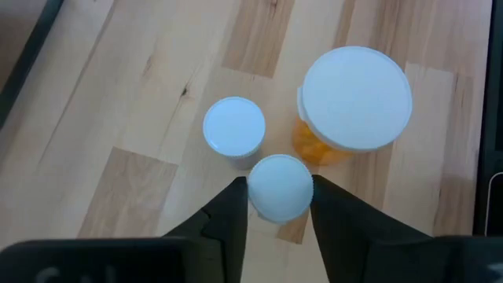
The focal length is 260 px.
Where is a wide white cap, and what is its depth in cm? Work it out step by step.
Location: (355, 97)
Edge pixels: (312, 66), (401, 132)
Apparent span = √((401 − 312)² + (132 − 66)²) = 111 px
Real span ≈ 4.4 cm
Depth = focal length × real span ÷ apparent span = 260 × 4.4 ÷ 111 = 10.3 cm
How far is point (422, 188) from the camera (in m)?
0.157
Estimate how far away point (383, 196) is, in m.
0.157
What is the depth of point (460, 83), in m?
0.172
